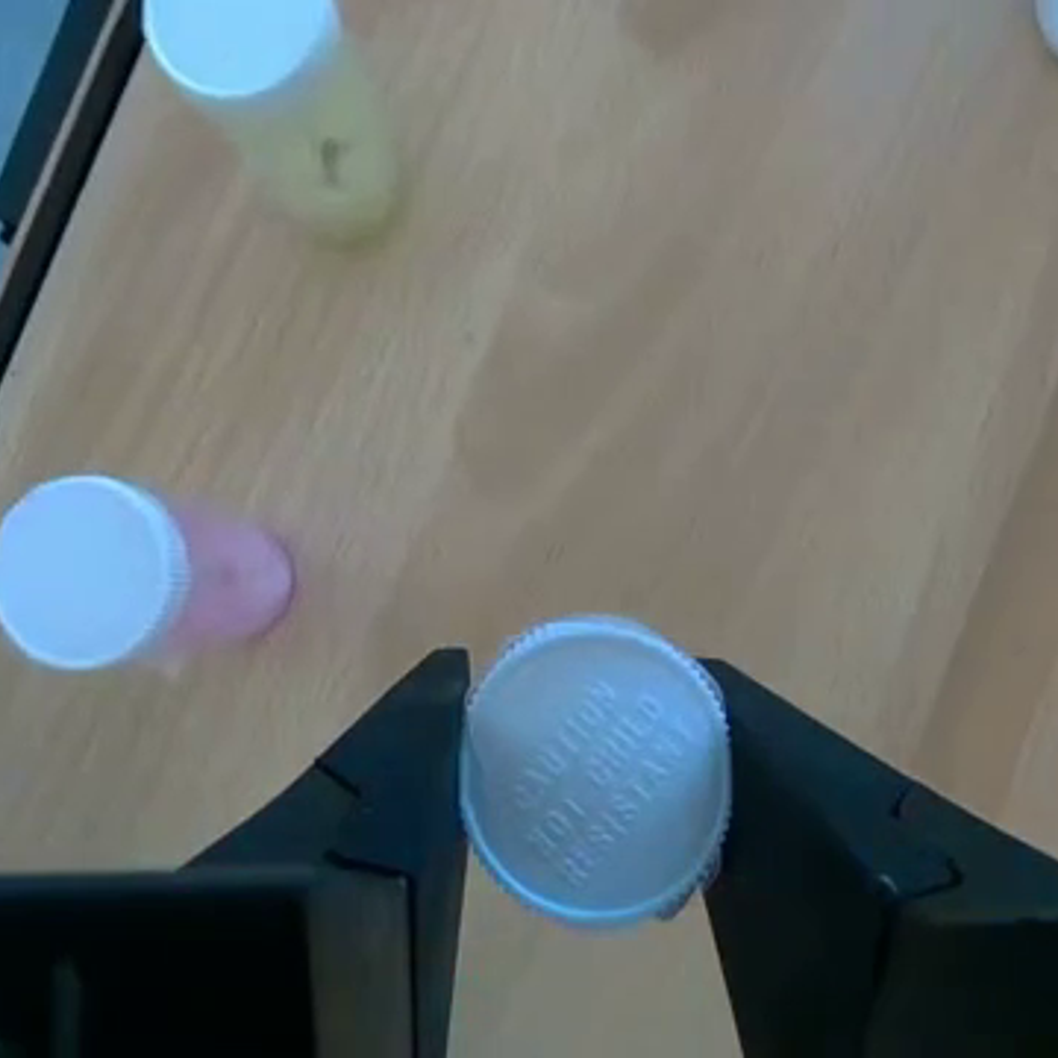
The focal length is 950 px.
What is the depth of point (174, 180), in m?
0.191
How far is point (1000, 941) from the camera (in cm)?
4.6
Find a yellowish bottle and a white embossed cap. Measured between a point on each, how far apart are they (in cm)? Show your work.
Yellowish bottle: at (277, 86), depth ≈ 13.1 cm
White embossed cap: at (592, 771), depth ≈ 8.8 cm
Offset across the image ≈ 9.3 cm
Depth offset = 13.1 - 8.8 = 4.3 cm
Total distance = √(offset across the image² + depth offset²) = √(9.3² + 4.3²) = 10.2 cm
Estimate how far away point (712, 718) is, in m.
0.086
